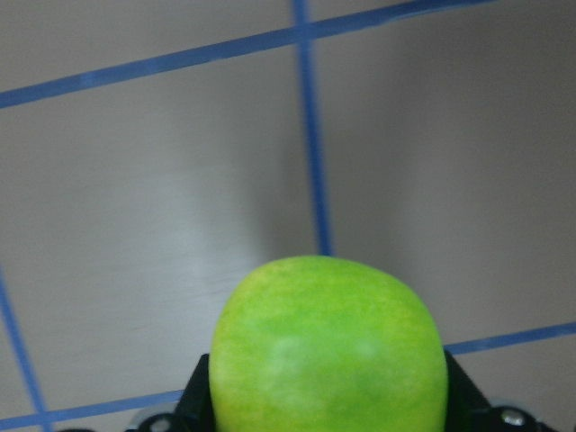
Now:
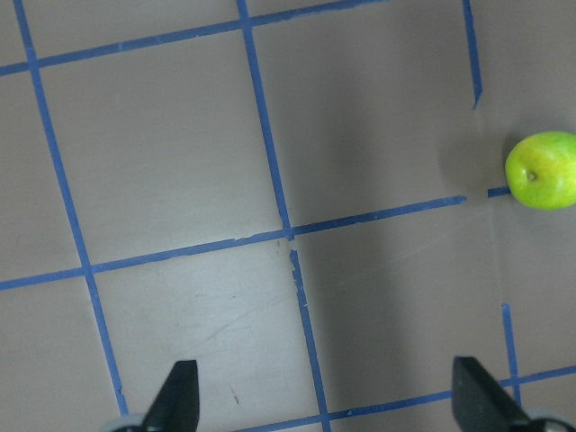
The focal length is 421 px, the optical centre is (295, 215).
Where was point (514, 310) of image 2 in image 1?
out of view
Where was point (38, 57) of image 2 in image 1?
out of view
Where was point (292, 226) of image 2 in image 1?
hidden
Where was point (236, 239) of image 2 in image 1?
hidden
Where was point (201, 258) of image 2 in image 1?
hidden
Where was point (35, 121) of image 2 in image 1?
out of view
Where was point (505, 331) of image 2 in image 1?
out of view
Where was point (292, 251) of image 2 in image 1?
hidden
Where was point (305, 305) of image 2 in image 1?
out of view
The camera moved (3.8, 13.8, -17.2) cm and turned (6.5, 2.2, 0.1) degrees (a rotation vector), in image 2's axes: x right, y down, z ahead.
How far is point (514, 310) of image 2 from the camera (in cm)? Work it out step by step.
In image 1: out of view, so can't triangulate
Estimated depth ≈ 51.0 cm
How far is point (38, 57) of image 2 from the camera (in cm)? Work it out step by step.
In image 1: out of view, so can't triangulate
Estimated depth ≈ 44.9 cm
